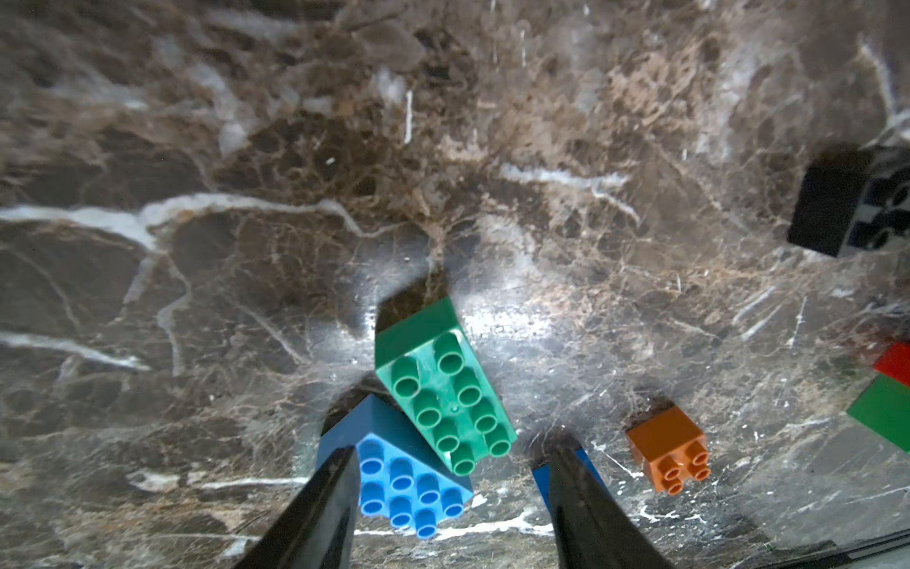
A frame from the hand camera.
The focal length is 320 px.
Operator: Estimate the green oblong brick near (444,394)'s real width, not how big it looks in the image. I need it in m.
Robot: 0.030 meters
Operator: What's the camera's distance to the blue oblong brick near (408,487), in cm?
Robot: 12.5 centimeters
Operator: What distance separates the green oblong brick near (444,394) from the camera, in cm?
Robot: 11.2 centimeters
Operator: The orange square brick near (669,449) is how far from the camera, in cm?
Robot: 16.6 centimeters
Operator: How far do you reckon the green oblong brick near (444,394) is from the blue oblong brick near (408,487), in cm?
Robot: 4.3 centimeters
